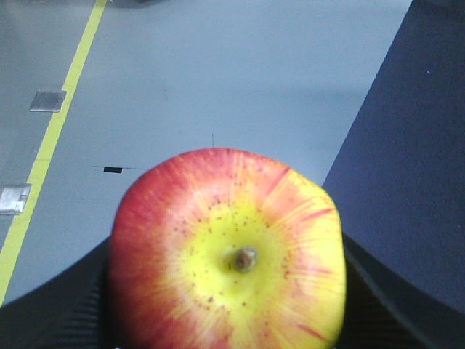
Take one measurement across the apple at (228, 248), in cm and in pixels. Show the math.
Real size ~ 6.4 cm
Edge pixels: (110, 248), (342, 248)
Size in the image = 342 - 110 = 232 px
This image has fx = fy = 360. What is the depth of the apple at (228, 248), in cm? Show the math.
Distance = focal length * real size / size in the image = 360 * 6.4 / 232 = 9.9 cm
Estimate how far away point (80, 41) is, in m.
1.669
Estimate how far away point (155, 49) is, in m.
1.653
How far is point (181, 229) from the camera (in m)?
0.095
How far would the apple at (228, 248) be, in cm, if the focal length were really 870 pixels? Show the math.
Distance = focal length * real size / size in the image = 870 * 6.4 / 232 = 24.0 cm
